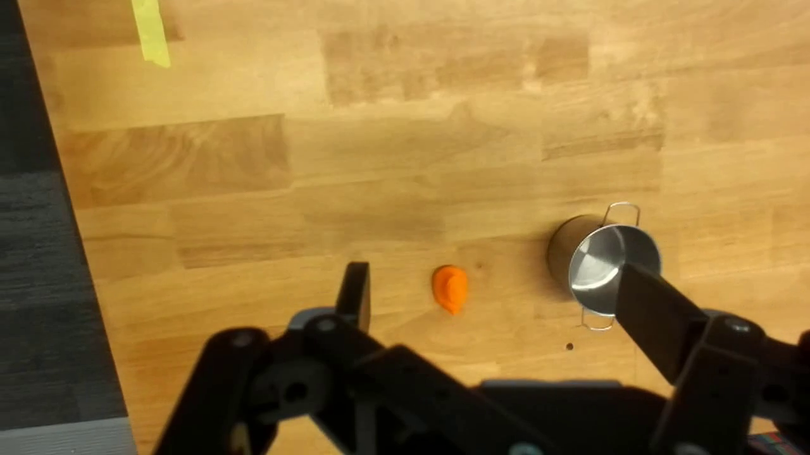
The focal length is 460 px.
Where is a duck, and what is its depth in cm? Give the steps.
Position in the image: (450, 288)
Endpoints: (449, 265), (449, 313)
Span in the image = 313 - 265 = 48 px
True span: about 5.3 cm
Depth = focal length * true span / span in the image = 460 * 5.3 / 48 = 50.8 cm
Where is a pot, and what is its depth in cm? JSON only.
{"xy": [600, 265], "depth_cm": 52.2}
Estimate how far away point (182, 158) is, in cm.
47.9
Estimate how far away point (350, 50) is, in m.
0.464
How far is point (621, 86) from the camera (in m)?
0.485
